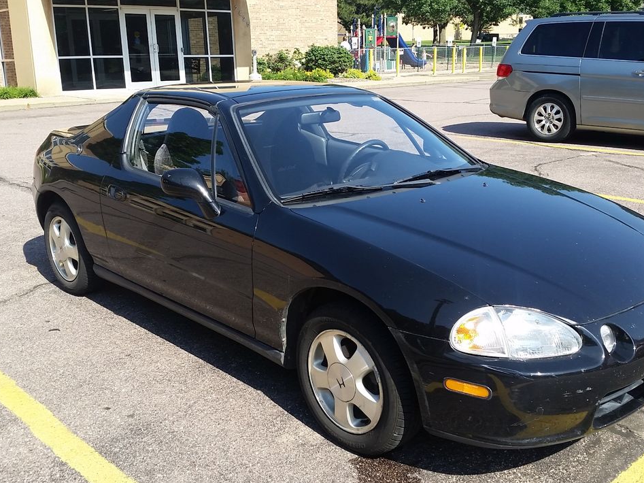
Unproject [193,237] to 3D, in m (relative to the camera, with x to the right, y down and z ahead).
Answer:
(-0.67, -0.02, 3.60)

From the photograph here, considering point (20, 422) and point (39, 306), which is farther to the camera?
point (39, 306)

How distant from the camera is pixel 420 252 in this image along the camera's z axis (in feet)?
9.30

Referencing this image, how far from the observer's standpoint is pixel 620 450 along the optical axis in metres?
2.98

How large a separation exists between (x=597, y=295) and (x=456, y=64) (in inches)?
1409

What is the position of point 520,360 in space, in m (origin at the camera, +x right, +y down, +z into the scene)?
(0.72, 0.43, 2.48)

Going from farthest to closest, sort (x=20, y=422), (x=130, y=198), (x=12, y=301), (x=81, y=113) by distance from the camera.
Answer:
(x=81, y=113)
(x=12, y=301)
(x=130, y=198)
(x=20, y=422)

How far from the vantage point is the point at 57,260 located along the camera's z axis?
4995mm

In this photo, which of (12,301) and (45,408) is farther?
(12,301)

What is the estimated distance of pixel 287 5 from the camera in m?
26.0

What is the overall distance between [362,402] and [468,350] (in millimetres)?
572

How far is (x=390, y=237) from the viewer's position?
2949 millimetres

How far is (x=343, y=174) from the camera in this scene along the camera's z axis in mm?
3635

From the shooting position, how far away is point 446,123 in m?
13.6

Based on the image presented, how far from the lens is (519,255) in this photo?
9.47ft

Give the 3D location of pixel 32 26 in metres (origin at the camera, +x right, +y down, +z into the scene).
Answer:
(-8.20, -6.10, 19.76)

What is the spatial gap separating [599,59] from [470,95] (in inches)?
384

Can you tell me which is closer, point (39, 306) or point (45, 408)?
point (45, 408)

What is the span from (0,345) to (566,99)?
9.16m

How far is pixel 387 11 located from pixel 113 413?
72339 mm

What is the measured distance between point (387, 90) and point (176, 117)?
19524 mm

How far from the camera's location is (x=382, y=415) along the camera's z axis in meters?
2.79

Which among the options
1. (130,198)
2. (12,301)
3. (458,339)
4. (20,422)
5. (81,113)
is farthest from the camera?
(81,113)
